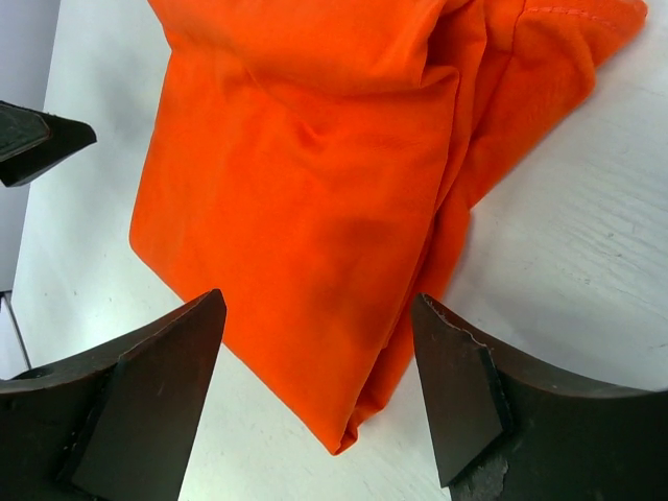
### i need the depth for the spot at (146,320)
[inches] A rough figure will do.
Depth: 14 inches.

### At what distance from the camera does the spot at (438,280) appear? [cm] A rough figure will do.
It's roughly 17 centimetres from the lens.

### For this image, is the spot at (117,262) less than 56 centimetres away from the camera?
yes

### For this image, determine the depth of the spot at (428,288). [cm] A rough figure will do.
It's 17 centimetres away.

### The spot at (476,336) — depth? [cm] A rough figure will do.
About 10 centimetres.

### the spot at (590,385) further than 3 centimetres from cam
yes

